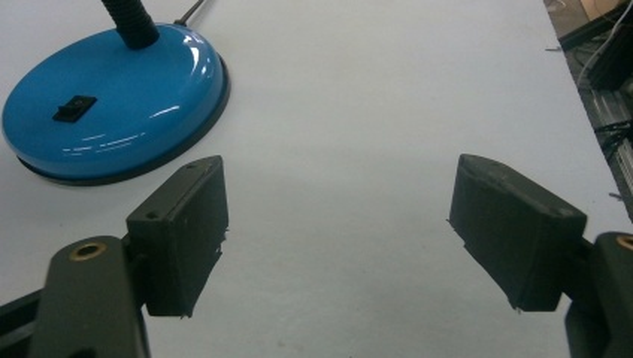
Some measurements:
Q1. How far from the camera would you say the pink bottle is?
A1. This photo doesn't show any pink bottle.

Q2. Which is more close to camera, the surface at (44, 45) or the black switch?
A2. The black switch.

